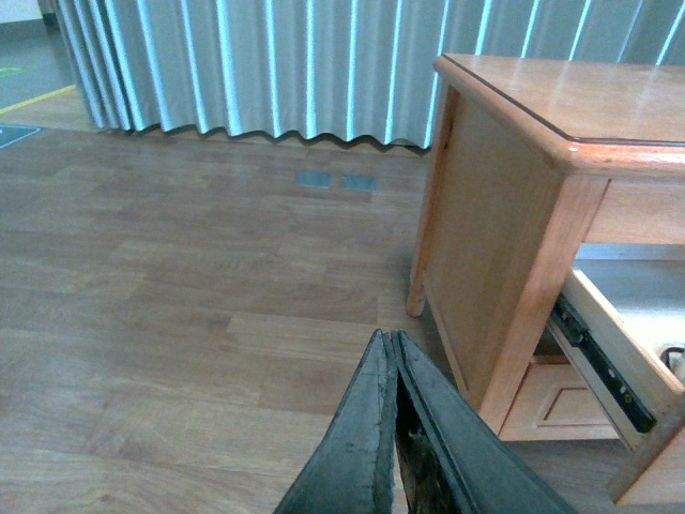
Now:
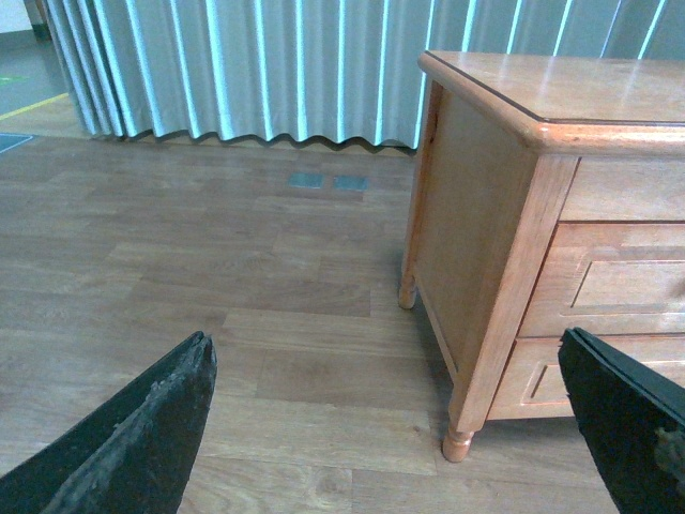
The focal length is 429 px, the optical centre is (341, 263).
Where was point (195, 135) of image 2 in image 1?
[203, 130]
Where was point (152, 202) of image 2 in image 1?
[158, 200]
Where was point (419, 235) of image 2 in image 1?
[429, 242]
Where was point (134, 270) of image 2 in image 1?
[138, 270]
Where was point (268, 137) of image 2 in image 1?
[276, 134]
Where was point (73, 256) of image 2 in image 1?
[77, 254]
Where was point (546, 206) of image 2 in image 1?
[571, 227]
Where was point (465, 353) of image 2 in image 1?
[476, 373]
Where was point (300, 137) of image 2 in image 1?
[308, 134]
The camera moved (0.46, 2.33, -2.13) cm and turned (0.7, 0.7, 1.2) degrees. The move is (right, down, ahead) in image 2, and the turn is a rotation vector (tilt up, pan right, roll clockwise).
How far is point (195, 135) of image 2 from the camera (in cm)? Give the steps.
Match in image 1: (203, 130)
Lens distortion: small
With the camera's turn undone = (203, 130) rotated by (-0.7, -0.7, -1.2) degrees = (195, 138)
Disparity in y = 138 - 135 = 3 px, too small to triangulate
Depth ~ 194.6 cm
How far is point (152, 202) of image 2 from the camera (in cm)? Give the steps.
Match in image 1: (158, 200)
Lens distortion: small
With the camera's turn undone = (158, 200) rotated by (-0.7, -0.7, -1.2) degrees = (151, 209)
Disparity in y = 209 - 202 = 7 px, too small to triangulate
Depth ~ 144.2 cm
